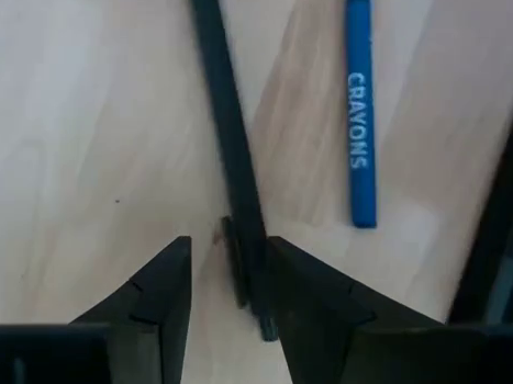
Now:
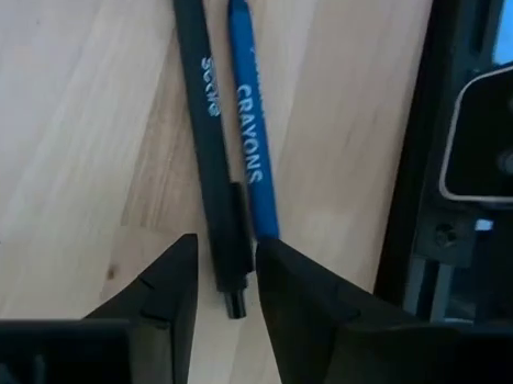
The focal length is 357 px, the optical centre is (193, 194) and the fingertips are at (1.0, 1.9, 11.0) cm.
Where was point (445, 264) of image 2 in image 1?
out of view
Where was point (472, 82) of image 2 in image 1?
out of view
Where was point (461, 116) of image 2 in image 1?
out of view
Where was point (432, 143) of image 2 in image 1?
out of view
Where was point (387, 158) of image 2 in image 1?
[488, 159]
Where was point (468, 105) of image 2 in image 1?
out of view
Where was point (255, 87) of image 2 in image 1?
[368, 75]
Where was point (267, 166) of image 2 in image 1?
[372, 153]
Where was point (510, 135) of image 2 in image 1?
out of view
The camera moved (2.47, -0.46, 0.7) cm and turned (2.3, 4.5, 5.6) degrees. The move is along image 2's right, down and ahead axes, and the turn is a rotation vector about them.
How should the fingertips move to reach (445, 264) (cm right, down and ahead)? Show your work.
In image 1: out of view, so can't triangulate
Depth: about 12.4 cm
Right of the camera: about 8.9 cm
Down from the camera: about 2.5 cm
From the fingertips = (right, down, depth) - fingertips = (8.9, 2.5, 12.4) - (1.0, 1.9, 11.0) = (7.9, 0.6, 1.4) cm
Between the fingers? no
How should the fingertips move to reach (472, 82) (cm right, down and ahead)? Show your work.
In image 1: out of view, so can't triangulate
Depth: about 11.6 cm
Right of the camera = (x - centre x) * depth / focal length = (472 - 193) * 11.6 / 357 = 9.1 cm
Down from the camera = (y - centre y) * depth / focal length = (82 - 194) * 11.6 / 357 = -3.6 cm
From the fingertips = (right, down, depth) - fingertips = (9.1, -3.6, 11.6) - (1.0, 1.9, 11.0) = (8.1, -5.5, 0.6) cm
Between the fingers? no
